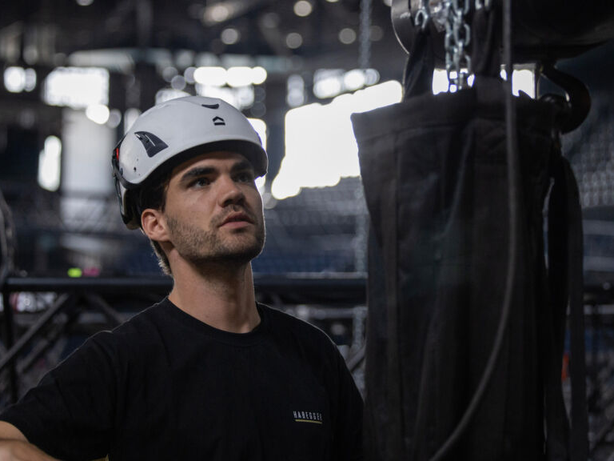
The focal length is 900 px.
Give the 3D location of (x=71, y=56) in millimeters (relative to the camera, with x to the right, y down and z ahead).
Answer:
(-5614, -4149, 21533)

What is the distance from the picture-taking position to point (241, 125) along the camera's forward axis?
200 cm

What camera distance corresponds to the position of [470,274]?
124cm

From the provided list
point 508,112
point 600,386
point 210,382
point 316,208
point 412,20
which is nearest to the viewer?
point 508,112

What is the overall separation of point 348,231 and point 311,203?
5.53 ft

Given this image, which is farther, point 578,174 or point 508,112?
point 578,174

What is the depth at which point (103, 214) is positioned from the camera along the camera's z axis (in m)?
20.5

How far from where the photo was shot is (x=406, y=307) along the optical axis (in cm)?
129

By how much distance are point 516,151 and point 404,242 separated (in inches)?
8.0

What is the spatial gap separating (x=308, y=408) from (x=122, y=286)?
184 centimetres

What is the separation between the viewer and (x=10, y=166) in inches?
867

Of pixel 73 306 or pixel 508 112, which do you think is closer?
pixel 508 112

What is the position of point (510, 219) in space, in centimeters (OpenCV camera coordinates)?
(27, -1, 119)

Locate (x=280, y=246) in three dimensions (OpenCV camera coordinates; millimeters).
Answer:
(-589, 361, 19773)

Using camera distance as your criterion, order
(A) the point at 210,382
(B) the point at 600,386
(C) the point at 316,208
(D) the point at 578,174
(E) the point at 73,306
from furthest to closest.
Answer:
(C) the point at 316,208 → (D) the point at 578,174 → (B) the point at 600,386 → (E) the point at 73,306 → (A) the point at 210,382

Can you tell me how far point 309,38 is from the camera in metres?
20.8

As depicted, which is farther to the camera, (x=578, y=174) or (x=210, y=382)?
(x=578, y=174)

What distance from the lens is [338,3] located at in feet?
61.0

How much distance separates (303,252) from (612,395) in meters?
14.2

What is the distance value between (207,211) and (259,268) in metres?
17.8

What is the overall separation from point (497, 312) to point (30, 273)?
2776 millimetres

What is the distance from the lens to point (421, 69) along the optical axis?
1.37 meters

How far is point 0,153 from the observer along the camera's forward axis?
2170 centimetres
